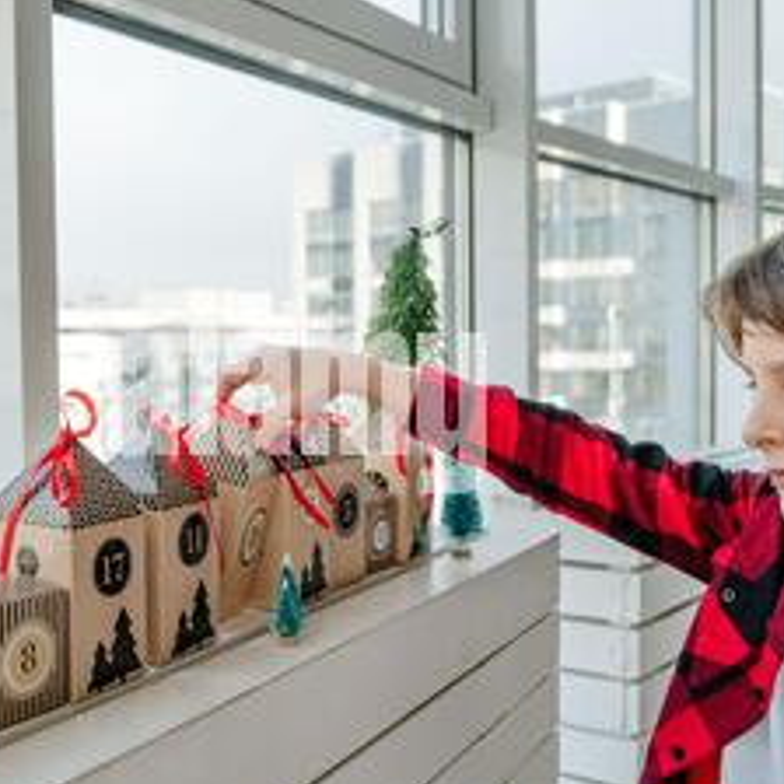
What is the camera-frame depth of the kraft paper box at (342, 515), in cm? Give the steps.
Opposite edges: (337, 439), (341, 589)
Real size across the view ≈ 18.8 cm
Size in the image = √((341 - 337)² + (589 - 439)²) = 150 px
Focal length ≈ 1100 px
Depth = focal length × real size / size in the image = 1100 × 18.8 / 150 = 137.9 cm
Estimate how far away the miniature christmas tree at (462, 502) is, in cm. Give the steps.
Opposite edges: (461, 463), (460, 557)
Real size across the view ≈ 14.8 cm
Size in the image = √((461 - 460)² + (557 - 463)²) = 94 px
Depth = focal length × real size / size in the image = 1100 × 14.8 / 94 = 173.2 cm
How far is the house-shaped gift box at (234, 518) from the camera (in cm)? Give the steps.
Opposite edges: (213, 416), (243, 614)
Real size across the view ≈ 22.6 cm
Size in the image = √((243 - 213)² + (614 - 416)²) = 200 px
Depth = focal length × real size / size in the image = 1100 × 22.6 / 200 = 124.3 cm
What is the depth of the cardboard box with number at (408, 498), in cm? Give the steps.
Opposite edges: (395, 442), (405, 563)
Real size across the view ≈ 17.2 cm
Size in the image = √((405 - 395)² + (563 - 442)²) = 121 px
Depth = focal length × real size / size in the image = 1100 × 17.2 / 121 = 156.4 cm
